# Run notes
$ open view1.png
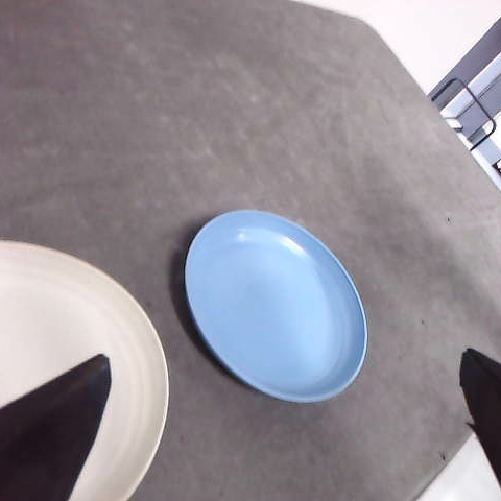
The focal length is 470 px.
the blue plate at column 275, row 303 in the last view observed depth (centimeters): 46.2
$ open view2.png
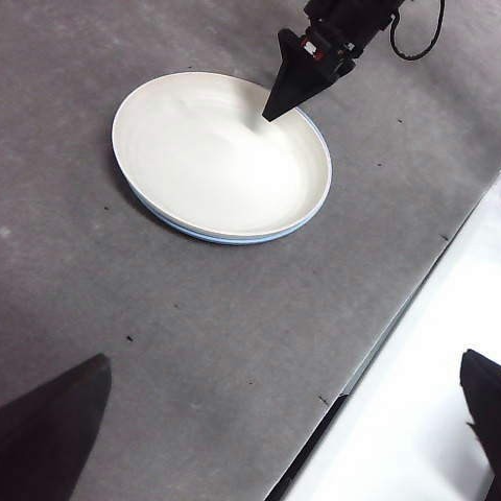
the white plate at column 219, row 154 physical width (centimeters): 20.4
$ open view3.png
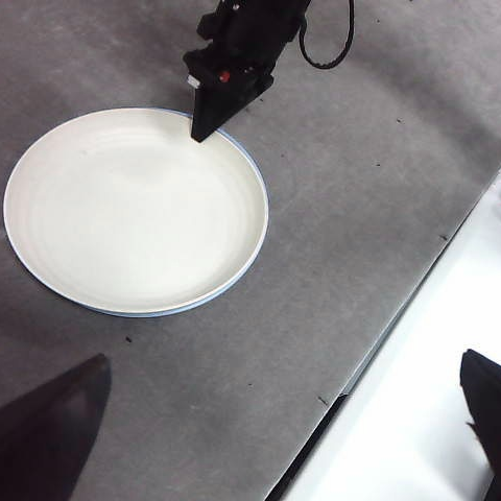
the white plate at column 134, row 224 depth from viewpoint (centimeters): 40.6
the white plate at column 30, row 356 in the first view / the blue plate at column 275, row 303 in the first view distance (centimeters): 21.4
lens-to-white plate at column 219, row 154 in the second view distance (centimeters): 46.6
